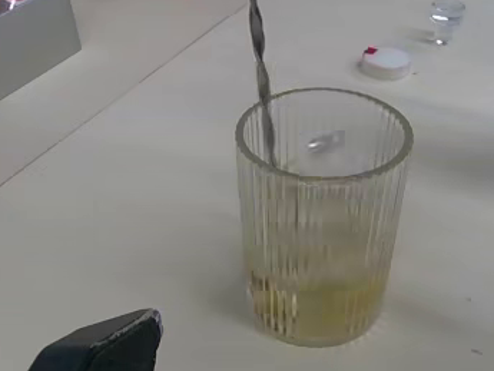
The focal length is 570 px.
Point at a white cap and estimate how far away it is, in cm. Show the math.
Pixel: (385, 62)
Edges: (358, 63), (411, 63)
Span in pixels = 411 - 358 = 53 px
Actual span ~ 4.2 cm
Distance from the camera = focal length * actual span / span in pixels = 570 * 4.2 / 53 = 45.2 cm
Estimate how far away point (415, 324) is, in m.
0.265
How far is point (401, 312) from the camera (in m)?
0.271
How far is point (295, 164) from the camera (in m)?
0.262
